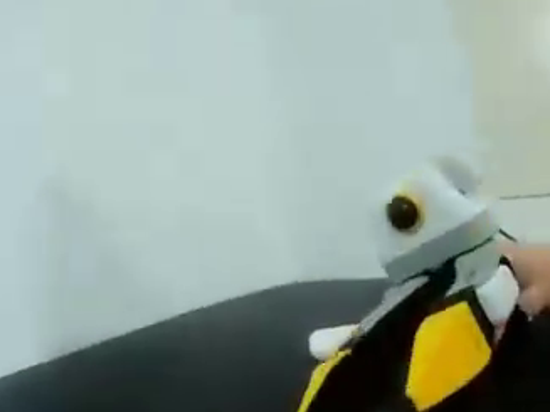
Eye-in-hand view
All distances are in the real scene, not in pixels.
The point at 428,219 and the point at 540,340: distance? They're about 160 millimetres apart.
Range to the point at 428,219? Approximately 209 millimetres.
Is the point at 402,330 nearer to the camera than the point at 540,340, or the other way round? That would be the point at 402,330.
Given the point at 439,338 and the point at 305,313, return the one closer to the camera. The point at 439,338, it seems.
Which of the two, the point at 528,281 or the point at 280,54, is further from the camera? The farther one is the point at 280,54.
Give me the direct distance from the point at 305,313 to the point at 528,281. My estimate is 336 millimetres.
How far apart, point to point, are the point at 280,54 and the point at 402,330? I'd say 927 millimetres.
